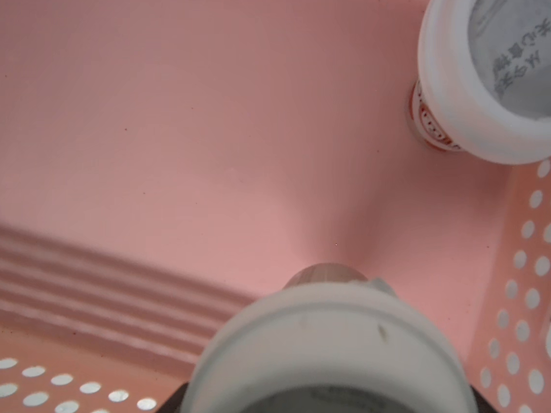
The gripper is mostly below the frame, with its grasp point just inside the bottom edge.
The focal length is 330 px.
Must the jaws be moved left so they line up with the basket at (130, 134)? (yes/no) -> yes
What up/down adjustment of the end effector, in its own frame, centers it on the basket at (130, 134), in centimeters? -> Go 4.4 cm up.
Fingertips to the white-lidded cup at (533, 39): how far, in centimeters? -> I'd put it at 13.4 cm.
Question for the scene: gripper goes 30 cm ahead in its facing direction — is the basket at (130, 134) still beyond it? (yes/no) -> no
